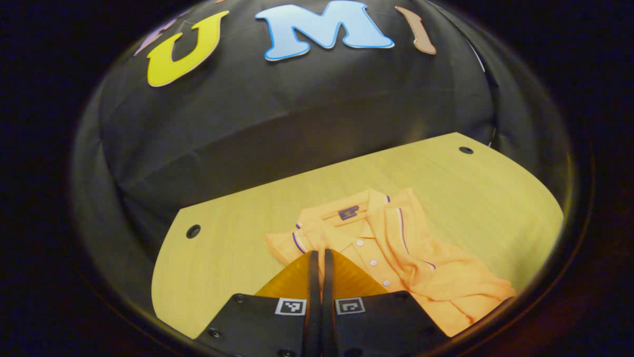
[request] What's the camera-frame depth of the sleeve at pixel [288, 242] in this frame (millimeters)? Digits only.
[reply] 234
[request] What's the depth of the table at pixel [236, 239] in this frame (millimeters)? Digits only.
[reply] 316
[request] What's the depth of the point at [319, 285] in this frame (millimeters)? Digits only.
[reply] 84
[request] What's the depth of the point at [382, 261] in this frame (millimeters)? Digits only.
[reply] 207
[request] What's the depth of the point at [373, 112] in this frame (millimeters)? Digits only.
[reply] 462
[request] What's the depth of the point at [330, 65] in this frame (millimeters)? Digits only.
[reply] 374
